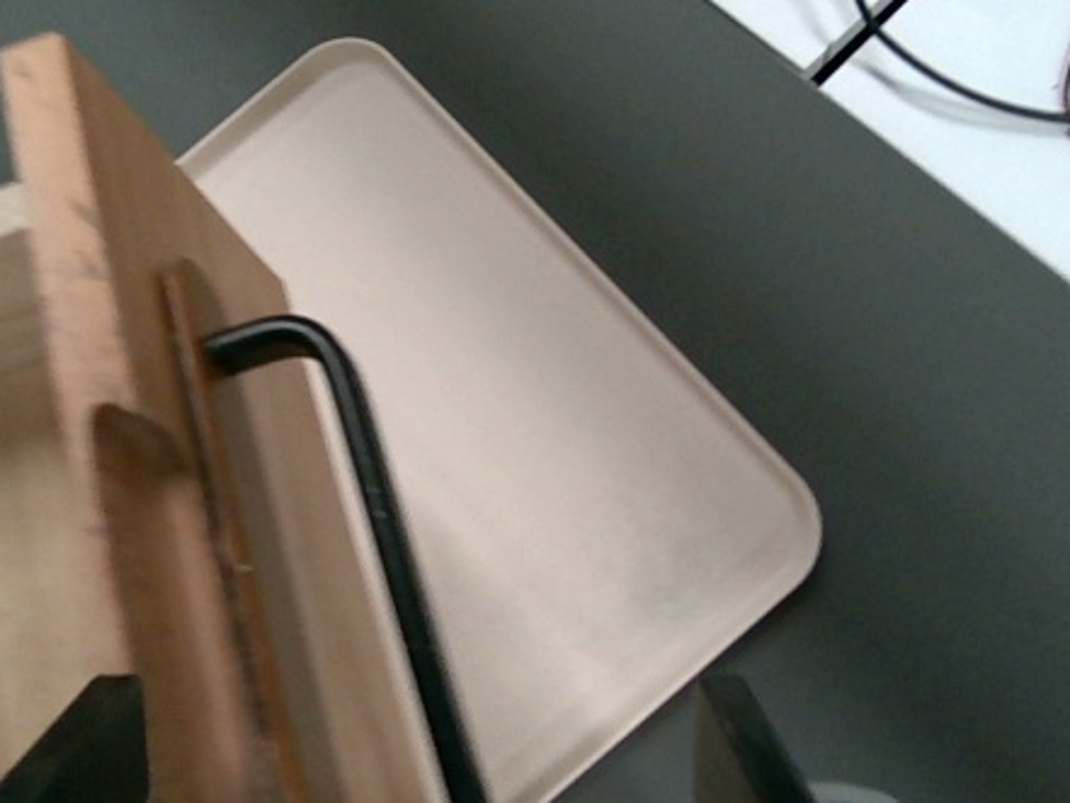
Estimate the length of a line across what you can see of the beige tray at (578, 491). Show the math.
Physical span: about 38.8 cm
Edge pixels: (208, 137), (681, 687)
Apparent span = sqrt((681 - 208)^2 + (687 - 137)^2) = 725 px
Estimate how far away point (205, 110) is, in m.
0.547
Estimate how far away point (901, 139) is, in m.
0.480
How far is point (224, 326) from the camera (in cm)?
23.7
